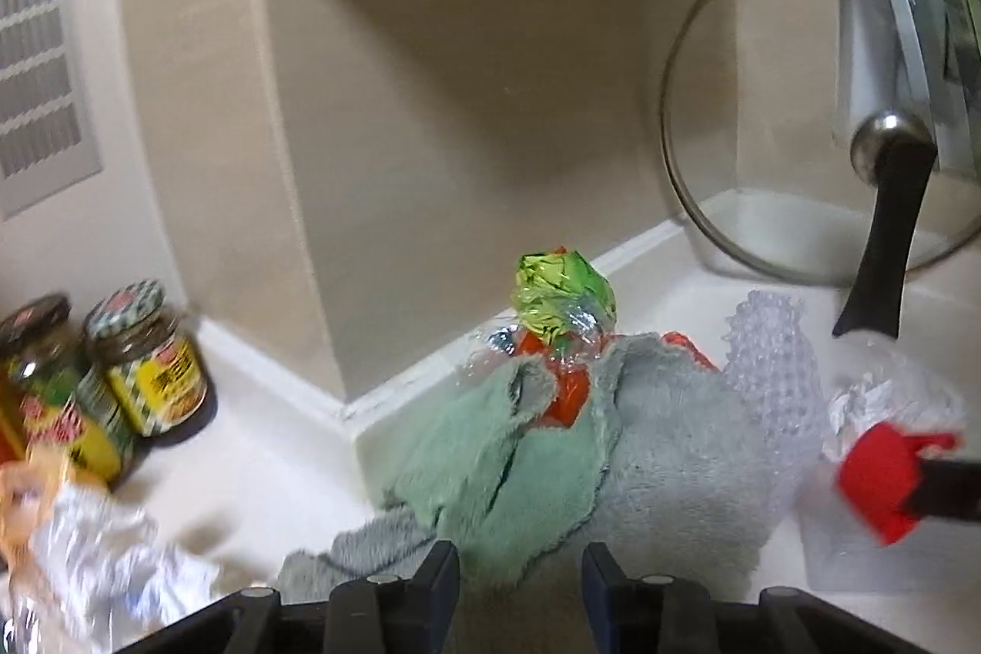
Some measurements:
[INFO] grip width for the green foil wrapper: 4.7cm
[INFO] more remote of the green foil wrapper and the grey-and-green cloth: the green foil wrapper
